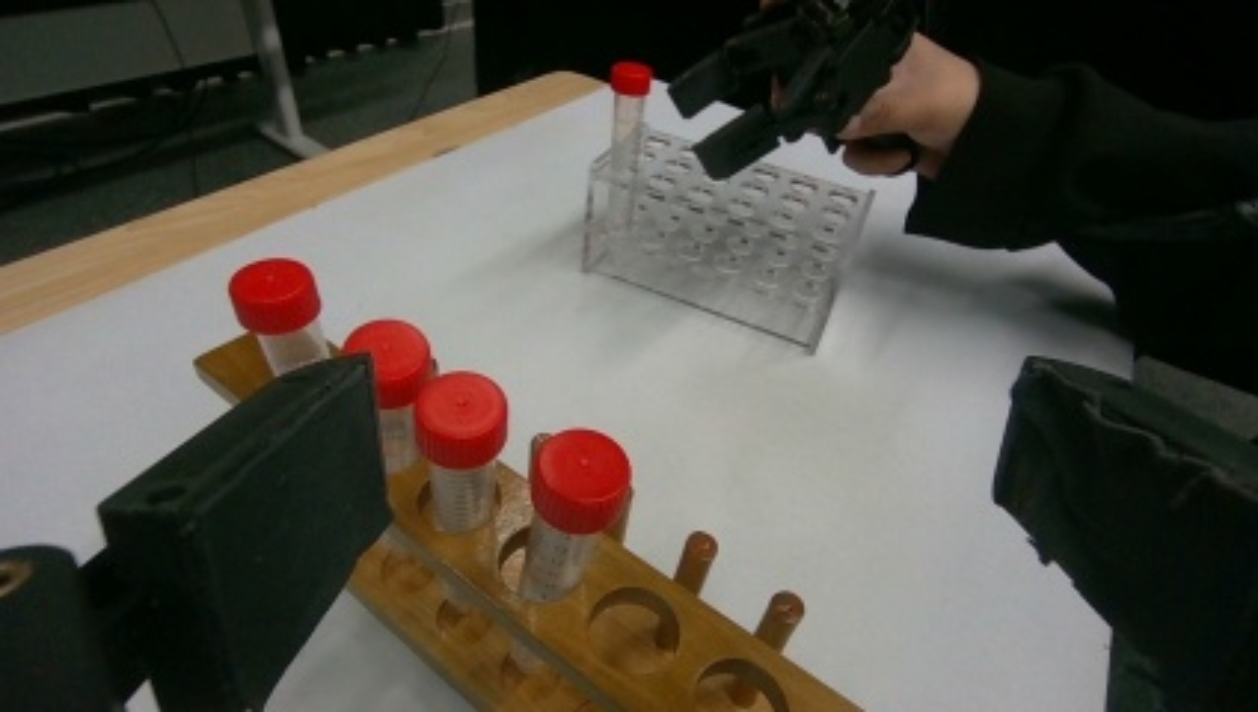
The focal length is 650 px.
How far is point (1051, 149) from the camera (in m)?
0.36
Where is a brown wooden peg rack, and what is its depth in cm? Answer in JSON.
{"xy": [639, 648], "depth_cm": 22.6}
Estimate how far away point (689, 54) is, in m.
1.22
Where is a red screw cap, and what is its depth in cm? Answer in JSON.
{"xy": [580, 482], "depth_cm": 13.3}
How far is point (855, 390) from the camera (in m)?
0.36
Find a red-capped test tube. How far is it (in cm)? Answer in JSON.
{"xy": [274, 289], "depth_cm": 16.8}
